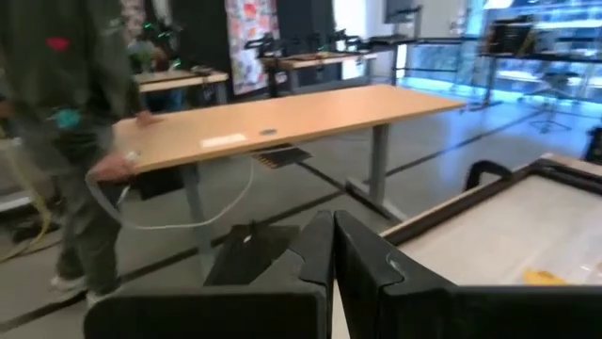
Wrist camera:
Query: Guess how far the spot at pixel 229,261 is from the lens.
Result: 90.7 cm
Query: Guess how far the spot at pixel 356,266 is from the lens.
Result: 7.3 cm
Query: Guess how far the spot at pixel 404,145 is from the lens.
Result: 297.3 cm
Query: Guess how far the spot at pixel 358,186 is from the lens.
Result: 227.3 cm
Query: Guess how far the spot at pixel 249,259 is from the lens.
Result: 90.7 cm
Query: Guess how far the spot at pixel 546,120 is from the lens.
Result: 341.9 cm
